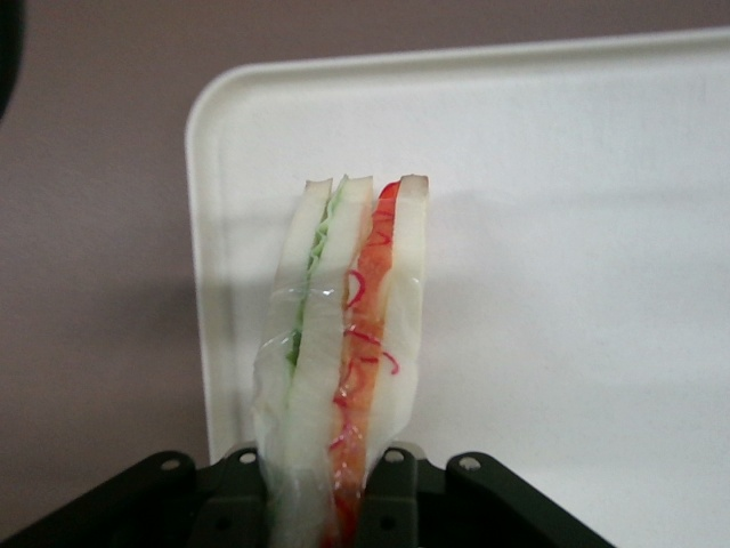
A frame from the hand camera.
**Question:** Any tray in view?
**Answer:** yep

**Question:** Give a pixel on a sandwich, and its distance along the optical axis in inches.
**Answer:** <342, 330>, 5.3 inches

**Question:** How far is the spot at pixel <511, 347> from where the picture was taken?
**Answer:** Its depth is about 8.3 inches.

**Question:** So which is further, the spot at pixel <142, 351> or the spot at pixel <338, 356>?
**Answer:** The spot at pixel <142, 351> is deeper.

